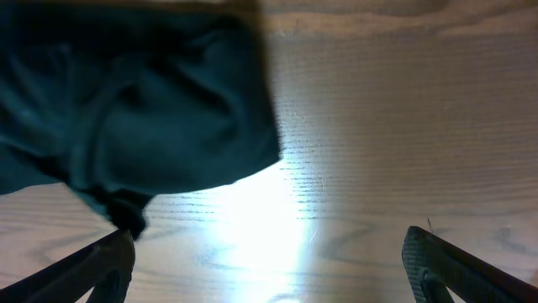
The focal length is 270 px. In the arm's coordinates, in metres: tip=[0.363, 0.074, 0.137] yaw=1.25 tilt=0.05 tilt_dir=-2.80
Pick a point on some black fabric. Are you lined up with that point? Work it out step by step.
Black fabric: at (137, 121)
Where the gripper would land: (272, 124)
Error right in the picture ≈ -0.112 m
Error up in the picture ≈ 0.004 m
Picture right, in the arm's axes = (cos(yaw), sin(yaw)) = (cos(1.25), sin(1.25)) = (0.315, 0.949)
Picture up, in the arm's axes = (-sin(yaw), cos(yaw)) = (-0.949, 0.315)
Move = error right × picture right + error up × picture up = -0.112 × (0.315, 0.949) + 0.004 × (-0.949, 0.315) = (-0.039, -0.105) m
Target = tip + move = (0.363, 0.074) + (-0.039, -0.105) = (0.324, -0.031) m
Distance to move = √((-0.039)² + (-0.105)²) = 0.112 m
Lined up (within 0.02 m)? 0.112 ≥ 0.02, so no
